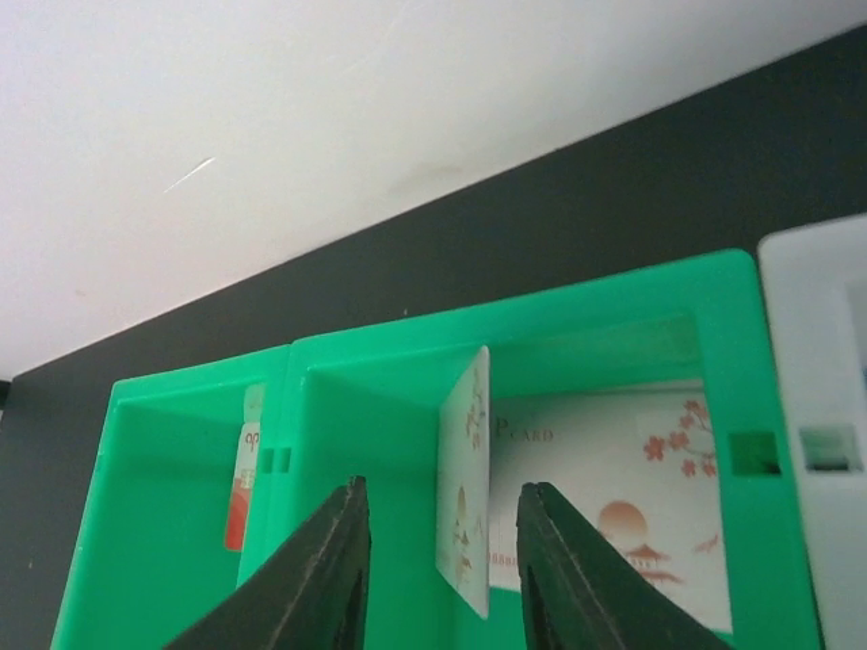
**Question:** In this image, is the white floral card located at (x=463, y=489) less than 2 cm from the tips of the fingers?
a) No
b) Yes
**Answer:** a

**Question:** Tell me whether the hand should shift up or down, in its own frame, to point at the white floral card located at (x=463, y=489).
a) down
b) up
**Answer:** a

